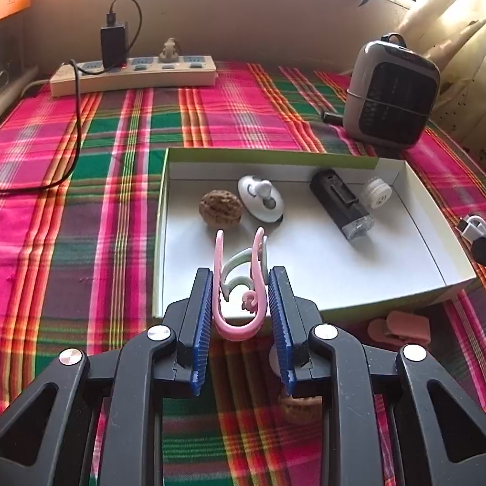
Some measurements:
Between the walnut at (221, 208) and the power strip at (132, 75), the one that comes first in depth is the walnut.
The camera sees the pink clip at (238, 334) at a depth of 4.0 inches.
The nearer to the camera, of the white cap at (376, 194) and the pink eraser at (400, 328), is the pink eraser.
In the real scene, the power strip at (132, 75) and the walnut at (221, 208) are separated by 11.1 inches, point to point.
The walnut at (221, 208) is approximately 1.2 inches in width.
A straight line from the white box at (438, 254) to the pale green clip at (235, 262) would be 8.1 inches long.
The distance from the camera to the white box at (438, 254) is 8.8 inches.
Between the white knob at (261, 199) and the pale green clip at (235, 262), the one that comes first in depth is the pale green clip.
